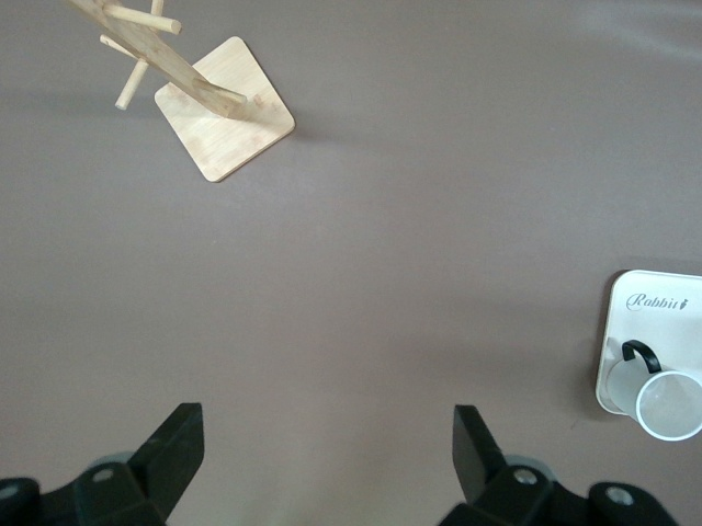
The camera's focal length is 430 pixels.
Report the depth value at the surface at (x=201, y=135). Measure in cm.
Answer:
64.1
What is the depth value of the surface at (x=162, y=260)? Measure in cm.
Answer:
66.8
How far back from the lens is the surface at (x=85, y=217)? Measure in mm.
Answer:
669
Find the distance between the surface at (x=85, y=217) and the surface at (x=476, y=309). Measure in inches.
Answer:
24.8
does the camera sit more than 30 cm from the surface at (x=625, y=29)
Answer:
Yes.
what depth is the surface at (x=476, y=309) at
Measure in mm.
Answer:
649
